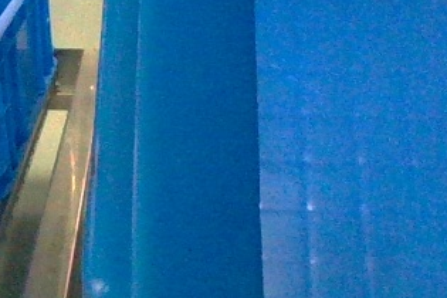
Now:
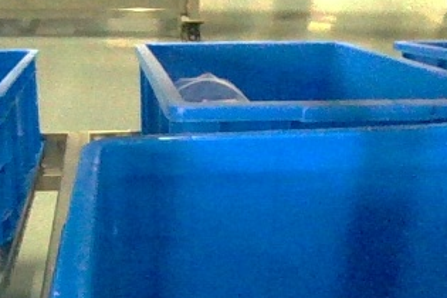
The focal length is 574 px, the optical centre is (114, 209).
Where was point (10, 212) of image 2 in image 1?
[7, 165]
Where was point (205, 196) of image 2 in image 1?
hidden
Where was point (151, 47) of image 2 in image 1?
out of view
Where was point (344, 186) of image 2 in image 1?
hidden
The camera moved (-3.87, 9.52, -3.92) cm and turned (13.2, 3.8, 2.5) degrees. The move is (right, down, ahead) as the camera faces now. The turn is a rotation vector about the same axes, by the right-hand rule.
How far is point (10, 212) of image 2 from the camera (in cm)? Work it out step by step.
Match in image 1: (7, 165)
Lens distortion: small
Corrected for the turn = (7, 165) rotated by (-13.2, -3.8, -2.5) degrees = (-33, 304)
Shift in y = 304 - 212 = 92 px
Pixels from centre = 304 - 209 = 95 px
Depth = (focal length * move down - pixels from centre * move ahead) / shift = (574 * 9.52 - 95 * (-3.92)) / 92 = (5464.48 - (-372.4)) / 92 = 5836.88 / 92 = 63.4 cm
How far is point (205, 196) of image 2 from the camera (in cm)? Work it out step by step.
Match in image 1: hidden, so can't triangulate
Estimated depth: about 42.7 cm
